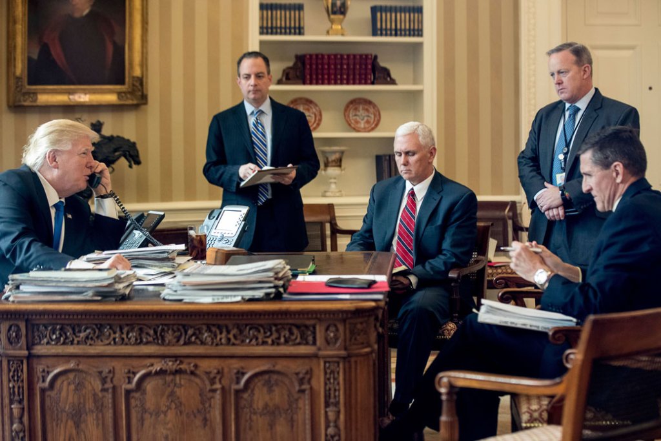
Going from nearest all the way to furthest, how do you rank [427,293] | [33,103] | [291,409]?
[291,409] < [427,293] < [33,103]

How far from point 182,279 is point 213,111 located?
132 inches

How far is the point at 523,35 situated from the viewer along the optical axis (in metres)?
5.52

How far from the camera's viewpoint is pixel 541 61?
18.0 feet

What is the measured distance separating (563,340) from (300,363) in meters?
0.77

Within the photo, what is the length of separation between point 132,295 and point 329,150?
11.4ft

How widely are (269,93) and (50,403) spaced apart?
3.84 m

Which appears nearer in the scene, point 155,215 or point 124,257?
point 124,257

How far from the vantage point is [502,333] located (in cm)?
259

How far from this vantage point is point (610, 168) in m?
2.42

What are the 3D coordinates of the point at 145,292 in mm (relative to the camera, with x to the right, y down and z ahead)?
(-574, 222, 2381)

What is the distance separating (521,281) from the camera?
13.4 feet

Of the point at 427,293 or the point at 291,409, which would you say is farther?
the point at 427,293

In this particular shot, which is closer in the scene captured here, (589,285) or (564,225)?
(589,285)

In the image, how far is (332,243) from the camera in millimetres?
5230

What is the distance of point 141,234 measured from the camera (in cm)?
313

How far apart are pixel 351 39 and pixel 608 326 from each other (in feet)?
13.7

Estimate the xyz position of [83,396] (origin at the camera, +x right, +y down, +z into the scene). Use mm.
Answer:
(-712, 506, 2211)

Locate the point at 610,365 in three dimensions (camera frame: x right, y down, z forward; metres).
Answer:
(0.62, 0.32, 1.71)

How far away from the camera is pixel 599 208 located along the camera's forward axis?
248 centimetres

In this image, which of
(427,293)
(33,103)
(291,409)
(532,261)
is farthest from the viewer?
(33,103)

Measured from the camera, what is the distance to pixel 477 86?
566cm

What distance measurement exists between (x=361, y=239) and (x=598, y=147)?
1.49 metres
